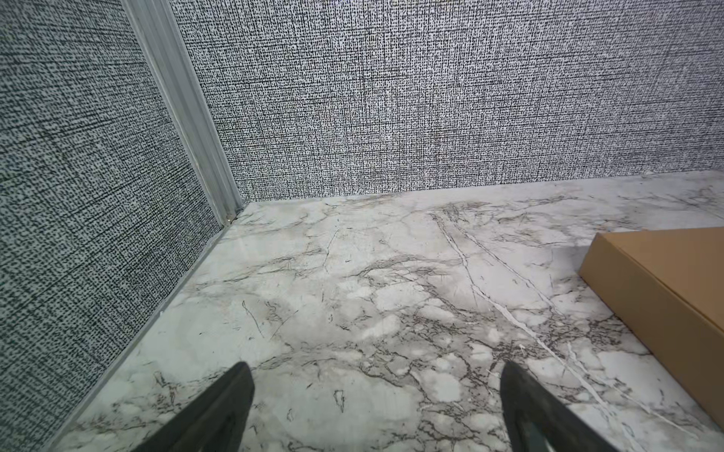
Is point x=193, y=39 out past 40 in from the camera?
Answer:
no
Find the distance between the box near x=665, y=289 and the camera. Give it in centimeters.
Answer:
19 cm
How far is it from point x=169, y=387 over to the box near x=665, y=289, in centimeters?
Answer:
40 cm
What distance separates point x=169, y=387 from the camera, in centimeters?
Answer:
21 cm
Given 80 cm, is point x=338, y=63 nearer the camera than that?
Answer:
yes
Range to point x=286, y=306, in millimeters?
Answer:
266 mm
